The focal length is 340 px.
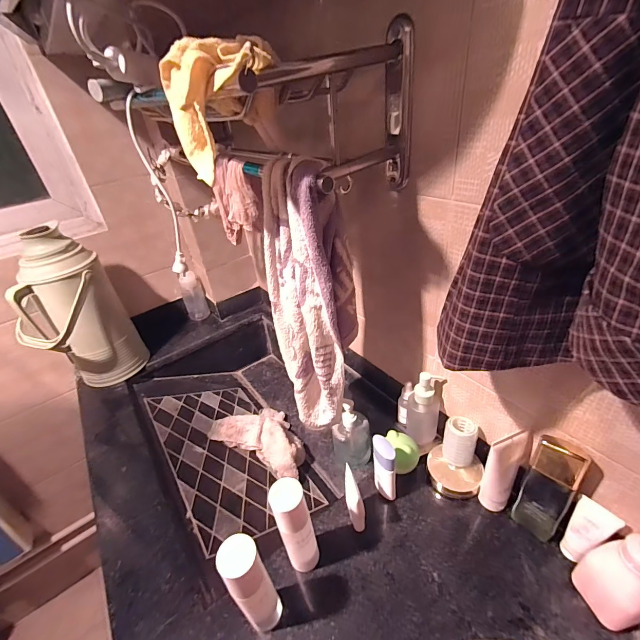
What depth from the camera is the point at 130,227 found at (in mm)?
882

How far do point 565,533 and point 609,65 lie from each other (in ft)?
1.677

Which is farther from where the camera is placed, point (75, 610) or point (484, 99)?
point (75, 610)

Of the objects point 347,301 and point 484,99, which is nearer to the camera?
point 484,99

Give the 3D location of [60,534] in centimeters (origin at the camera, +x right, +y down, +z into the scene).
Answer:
(-81.3, 67.3, 106.5)

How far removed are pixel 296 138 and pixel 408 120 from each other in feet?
0.815

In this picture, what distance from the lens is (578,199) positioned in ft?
0.768

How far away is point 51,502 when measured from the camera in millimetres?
1018

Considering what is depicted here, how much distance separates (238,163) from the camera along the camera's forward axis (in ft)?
1.570

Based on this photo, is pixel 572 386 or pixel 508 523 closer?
pixel 572 386

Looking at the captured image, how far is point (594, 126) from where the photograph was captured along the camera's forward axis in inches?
8.19

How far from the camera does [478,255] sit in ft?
0.912

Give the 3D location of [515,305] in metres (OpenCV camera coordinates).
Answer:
(0.167, -0.012, 0.289)

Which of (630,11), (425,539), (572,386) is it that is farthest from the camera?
(425,539)

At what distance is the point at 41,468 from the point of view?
0.969 metres

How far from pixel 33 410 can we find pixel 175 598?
2.339 ft

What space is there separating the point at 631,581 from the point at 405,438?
281 mm

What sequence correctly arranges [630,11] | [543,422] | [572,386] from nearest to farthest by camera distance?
[630,11] < [572,386] < [543,422]

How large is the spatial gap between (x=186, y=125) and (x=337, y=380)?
0.376m

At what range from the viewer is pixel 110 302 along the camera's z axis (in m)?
0.774

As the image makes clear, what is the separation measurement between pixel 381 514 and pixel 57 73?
104.7cm

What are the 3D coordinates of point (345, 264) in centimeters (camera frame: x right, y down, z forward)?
(3.3, -7.2, 44.5)

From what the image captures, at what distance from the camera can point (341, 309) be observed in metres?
0.466
